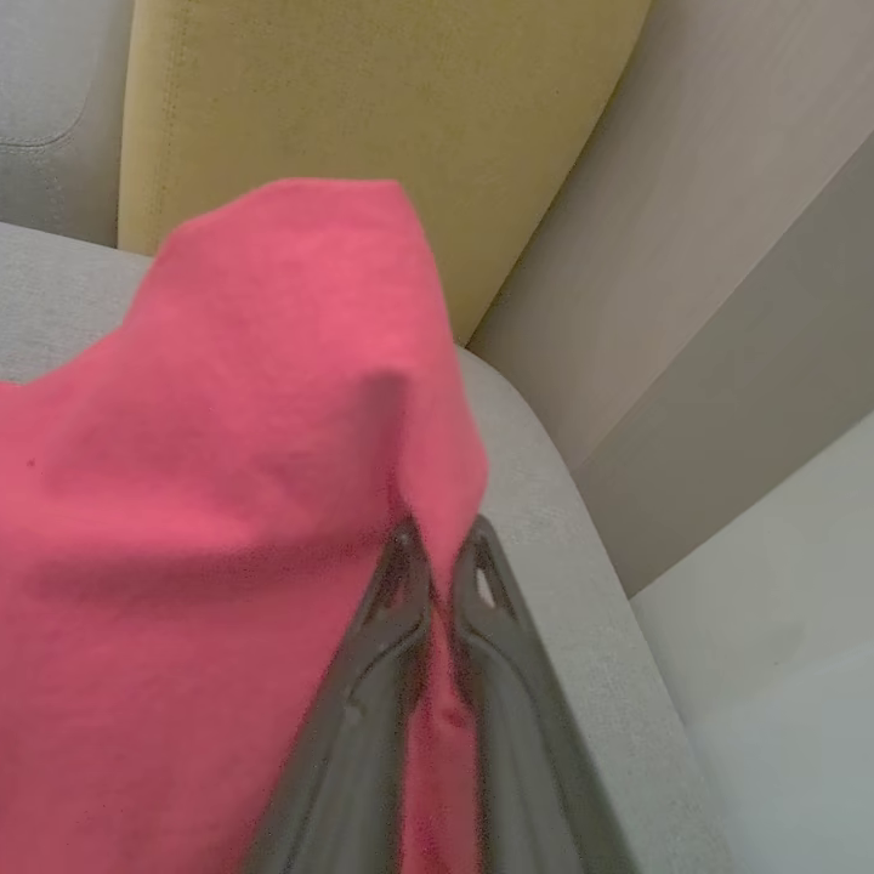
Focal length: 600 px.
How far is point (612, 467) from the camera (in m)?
0.47
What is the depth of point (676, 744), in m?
0.30
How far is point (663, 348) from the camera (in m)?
0.40
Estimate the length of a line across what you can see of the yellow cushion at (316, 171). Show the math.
Actual size ~ 32.3 cm
Edge pixels: (120, 171), (568, 171)
Size in pixels = 568 - 120 = 448 px
